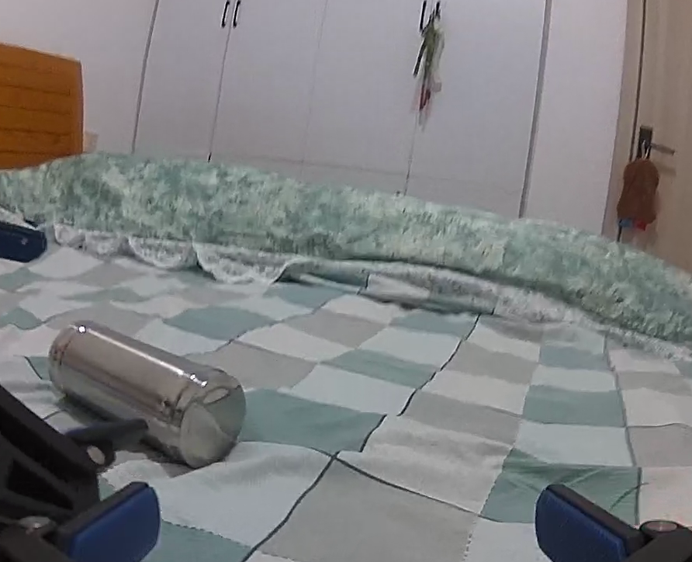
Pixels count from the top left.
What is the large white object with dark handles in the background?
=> It is a wardrobe or set of built-in cabinets.
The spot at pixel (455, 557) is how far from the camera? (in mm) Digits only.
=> 262
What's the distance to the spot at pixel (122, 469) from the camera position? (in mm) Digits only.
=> 297
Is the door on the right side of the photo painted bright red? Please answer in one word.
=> No
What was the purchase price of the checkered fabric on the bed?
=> The price of the checkered fabric cannot be determined from the photo.
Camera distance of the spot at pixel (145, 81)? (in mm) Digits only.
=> 2381
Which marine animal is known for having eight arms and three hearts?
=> The octopus
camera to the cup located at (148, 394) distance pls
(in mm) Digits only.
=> 335
